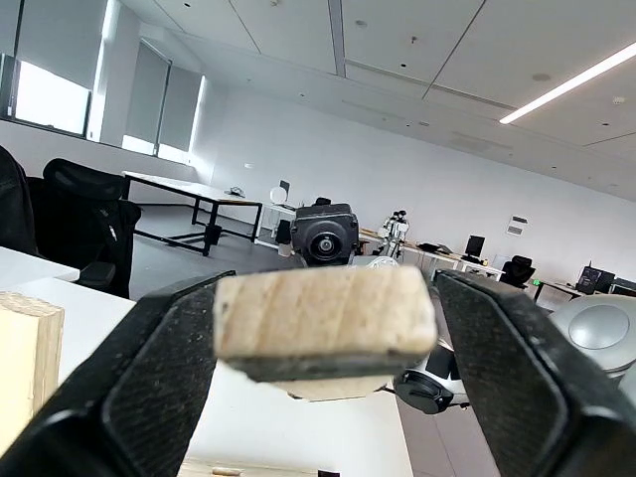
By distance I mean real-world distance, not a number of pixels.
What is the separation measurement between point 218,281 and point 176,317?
1.8 centimetres

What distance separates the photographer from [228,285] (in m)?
0.084

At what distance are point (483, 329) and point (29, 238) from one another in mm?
1240

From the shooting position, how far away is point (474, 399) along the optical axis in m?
0.073

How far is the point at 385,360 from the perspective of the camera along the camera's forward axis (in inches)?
2.97

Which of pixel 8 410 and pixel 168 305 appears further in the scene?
pixel 8 410

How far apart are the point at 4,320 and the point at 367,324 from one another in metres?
0.185

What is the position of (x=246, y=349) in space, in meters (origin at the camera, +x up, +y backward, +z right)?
(-0.023, -0.076, -0.020)

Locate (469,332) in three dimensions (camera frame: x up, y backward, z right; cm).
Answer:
(-1.8, -7.3, 3.4)

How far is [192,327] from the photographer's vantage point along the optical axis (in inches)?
2.83

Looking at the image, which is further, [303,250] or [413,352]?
[303,250]

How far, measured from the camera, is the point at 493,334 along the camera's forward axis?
0.214 ft

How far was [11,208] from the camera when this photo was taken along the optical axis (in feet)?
2.816

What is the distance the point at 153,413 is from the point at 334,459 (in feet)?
1.432

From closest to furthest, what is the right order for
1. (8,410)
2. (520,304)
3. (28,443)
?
(28,443) < (520,304) < (8,410)

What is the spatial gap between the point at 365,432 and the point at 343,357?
48.5 cm

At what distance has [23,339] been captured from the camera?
0.491 feet

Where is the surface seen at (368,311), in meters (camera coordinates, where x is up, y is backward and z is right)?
(-0.014, -0.077, 0.010)

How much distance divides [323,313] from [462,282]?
0.118 ft

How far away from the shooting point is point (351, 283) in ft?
0.264

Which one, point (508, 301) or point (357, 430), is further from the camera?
point (357, 430)

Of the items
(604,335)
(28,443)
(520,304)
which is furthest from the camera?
(604,335)

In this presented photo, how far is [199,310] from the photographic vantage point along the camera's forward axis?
74mm
